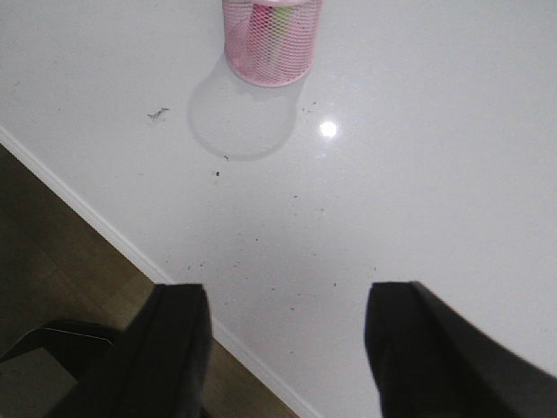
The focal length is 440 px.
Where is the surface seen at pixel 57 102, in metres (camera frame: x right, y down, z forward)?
(-0.185, -0.089, 0.370)

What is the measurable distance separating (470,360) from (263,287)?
25.3cm

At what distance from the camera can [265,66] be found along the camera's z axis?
0.366 meters

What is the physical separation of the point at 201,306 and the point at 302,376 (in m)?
0.228

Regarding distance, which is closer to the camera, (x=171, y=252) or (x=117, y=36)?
(x=171, y=252)

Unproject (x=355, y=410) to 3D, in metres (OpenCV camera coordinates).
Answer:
(0.051, 0.134, 0.301)

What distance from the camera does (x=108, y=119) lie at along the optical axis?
1.204 ft

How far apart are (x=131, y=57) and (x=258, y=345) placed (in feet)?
0.884

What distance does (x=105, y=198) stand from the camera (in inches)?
13.51

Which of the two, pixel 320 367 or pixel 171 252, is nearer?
pixel 320 367

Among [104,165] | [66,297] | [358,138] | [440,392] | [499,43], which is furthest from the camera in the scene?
[66,297]

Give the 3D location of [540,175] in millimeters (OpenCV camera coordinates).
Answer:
(221, -28, 376)

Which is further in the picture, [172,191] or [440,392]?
[172,191]

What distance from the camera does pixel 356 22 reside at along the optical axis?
0.425m

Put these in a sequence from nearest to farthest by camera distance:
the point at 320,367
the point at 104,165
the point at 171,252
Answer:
the point at 320,367 → the point at 171,252 → the point at 104,165

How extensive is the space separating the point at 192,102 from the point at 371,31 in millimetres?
186

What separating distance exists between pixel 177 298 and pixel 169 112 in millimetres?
299

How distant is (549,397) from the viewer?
7.0 cm

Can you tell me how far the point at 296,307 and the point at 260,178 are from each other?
106 millimetres

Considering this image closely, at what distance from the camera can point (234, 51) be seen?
370mm

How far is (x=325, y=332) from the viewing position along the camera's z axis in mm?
317

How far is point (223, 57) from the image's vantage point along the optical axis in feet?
1.308

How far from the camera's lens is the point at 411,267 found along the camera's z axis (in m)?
0.339
